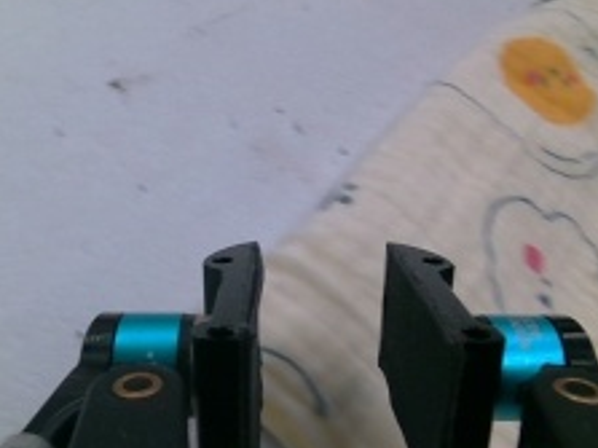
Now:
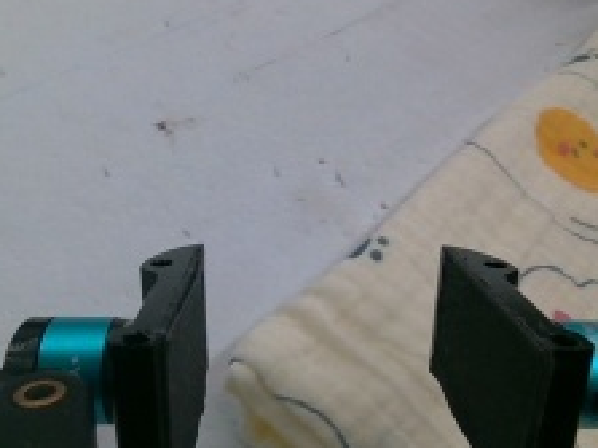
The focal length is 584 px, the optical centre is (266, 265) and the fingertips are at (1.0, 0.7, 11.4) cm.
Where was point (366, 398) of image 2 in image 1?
[339, 342]
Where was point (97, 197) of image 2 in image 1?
[52, 157]
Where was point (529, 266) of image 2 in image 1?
[502, 197]
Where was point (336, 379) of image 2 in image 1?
[307, 323]
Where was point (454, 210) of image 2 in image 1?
[423, 144]
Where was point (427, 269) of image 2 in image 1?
[399, 202]
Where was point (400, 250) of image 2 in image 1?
[370, 190]
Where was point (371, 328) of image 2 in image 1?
[345, 264]
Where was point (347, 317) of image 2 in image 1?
[320, 256]
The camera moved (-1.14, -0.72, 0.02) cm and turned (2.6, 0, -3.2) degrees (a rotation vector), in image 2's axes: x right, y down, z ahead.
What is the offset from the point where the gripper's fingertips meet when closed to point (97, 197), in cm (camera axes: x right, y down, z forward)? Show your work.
In image 1: (52, 157)
Lens distortion: small
Without the rotation = (52, 157) rotated by (-2.6, 0, 3.2) degrees = (59, 173)
Disparity in x = 59 - 97 = -38 px
Pixels from centre = 59 - 266 = -207 px
Depth = (focal length × move right - pixels from centre × move ahead) / disparity = (584 × (-1.14) - (-207) × 0.02) / (-38) = (-665.76 - (-4.14)) / (-38) = -661.62 / (-38) = 17.4 cm
Right of the camera = (x - centre x) × depth / focal length = (97 - 266) × 17.4 / 584 = -5.0 cm
Down from the camera = (y - centre y) × depth / focal length = (197 - 265) × 17.4 / 584 = -2.0 cm
From the fingertips = (right, down, depth) - fingertips = (-5.0, -2.0, 17.4) - (1.0, 0.7, 11.4) = (-6.0, -2.7, 6.0) cm
If I closed now, would that point be between the fingertips? no
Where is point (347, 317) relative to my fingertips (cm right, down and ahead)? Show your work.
In image 1: (320, 256)
Lens distortion: small
Without the rotation = (320, 256) rotated by (-2.6, 0, 3.2) degrees = (320, 286)
Disparity in y = 286 - 317 = -31 px
Pixels from centre = 286 - 265 = 21 px
Depth = (focal length × move down - pixels from centre × move ahead) / disparity = (584 × (-0.72) - 21 × 0.02) / (-31) = (-420.48 - 0.42) / (-31) = -420.9 / (-31) = 13.6 cm
Right of the camera = (x - centre x) × depth / focal length = (347 - 266) × 13.6 / 584 = 1.9 cm
Down from the camera = (y - centre y) × depth / focal length = (317 - 265) × 13.6 / 584 = 1.2 cm
From the fingertips = (right, down, depth) - fingertips = (1.9, 1.2, 13.6) - (1.0, 0.7, 11.4) = (0.9, 0.5, 2.2) cm
If I closed now, would that point be between the fingertips? no
